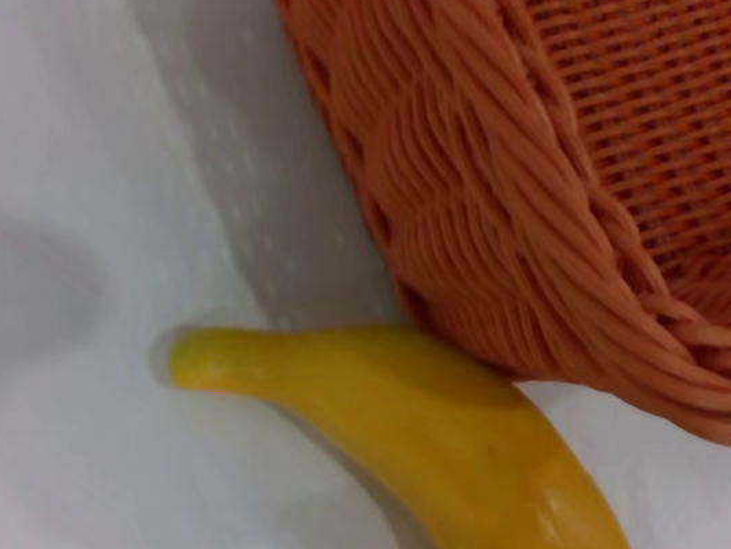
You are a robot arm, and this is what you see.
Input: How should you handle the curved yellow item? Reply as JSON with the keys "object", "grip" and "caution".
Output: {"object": "banana", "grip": "gentle, across the middle of the body", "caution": "avoid squeezing hard and keep clear of the basket rim next to it"}
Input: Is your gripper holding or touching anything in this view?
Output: No gripper fingers are visible in this view, so I can't see it holding or touching anything.
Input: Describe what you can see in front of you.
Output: A yellow banana, partly out of view at the bottom, lies on a pale whitish surface. Beside it at the upper right is part of an orange-brown woven basket, which casts a soft shadow on the surface.
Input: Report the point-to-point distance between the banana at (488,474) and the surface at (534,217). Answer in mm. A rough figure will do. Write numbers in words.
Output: sixty-eight millimetres
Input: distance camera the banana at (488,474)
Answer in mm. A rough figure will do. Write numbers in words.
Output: one hundred seventy-four millimetres
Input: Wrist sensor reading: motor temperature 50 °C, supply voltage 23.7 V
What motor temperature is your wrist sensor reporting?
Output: My wrist sensor reports a motor temperature of 50 °C.
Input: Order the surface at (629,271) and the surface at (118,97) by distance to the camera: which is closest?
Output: the surface at (629,271)
